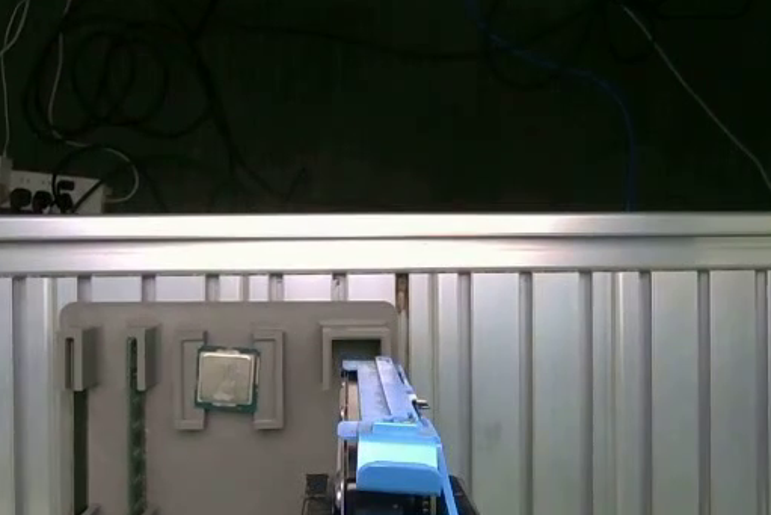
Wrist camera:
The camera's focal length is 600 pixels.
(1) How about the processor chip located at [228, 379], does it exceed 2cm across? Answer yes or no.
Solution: yes
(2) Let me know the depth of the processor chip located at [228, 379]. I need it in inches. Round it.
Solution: ~14in
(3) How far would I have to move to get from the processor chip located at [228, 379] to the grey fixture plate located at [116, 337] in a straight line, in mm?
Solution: ~73mm
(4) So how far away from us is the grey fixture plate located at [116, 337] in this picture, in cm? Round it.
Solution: ~36cm
